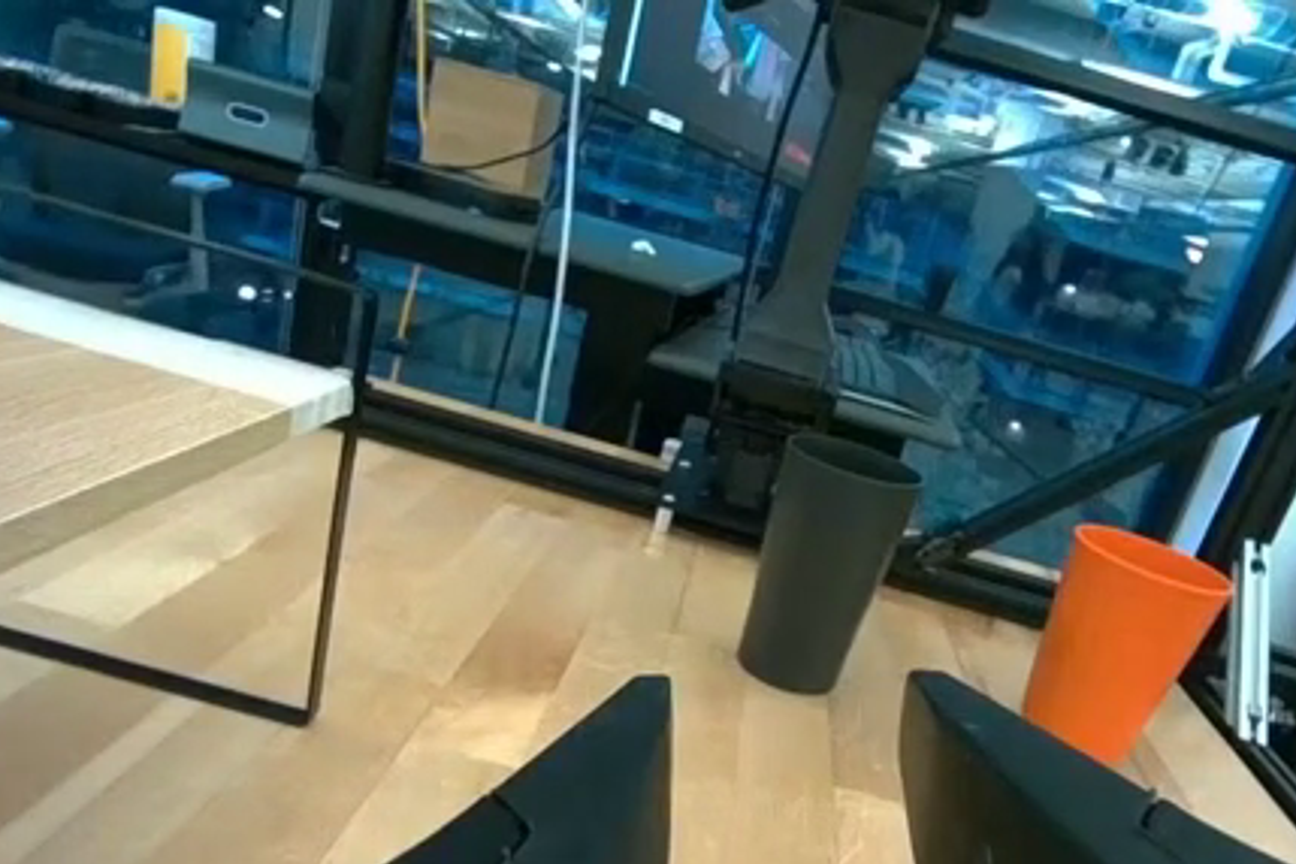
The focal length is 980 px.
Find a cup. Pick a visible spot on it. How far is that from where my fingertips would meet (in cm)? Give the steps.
Where the fingertips would meet: at (782, 726), depth: about 11.0 cm
Cup: at (1134, 638), depth: about 52.8 cm
Ahead = object depth - fingertip depth = 52.8 - 11.0 = 41.8 cm
Right of the fingertips: about 23.0 cm
Down from the fingertips: about 2.6 cm
Distance = sqrt(ahead^2 + right^2 + down^2) = sqrt(41.8^2 + 23.0^2 + 2.6^2) = 47.8 cm
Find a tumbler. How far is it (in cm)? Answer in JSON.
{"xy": [820, 560], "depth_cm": 52.7}
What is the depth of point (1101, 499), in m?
0.899
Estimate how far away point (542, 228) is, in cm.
116.0
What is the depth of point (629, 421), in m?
1.186
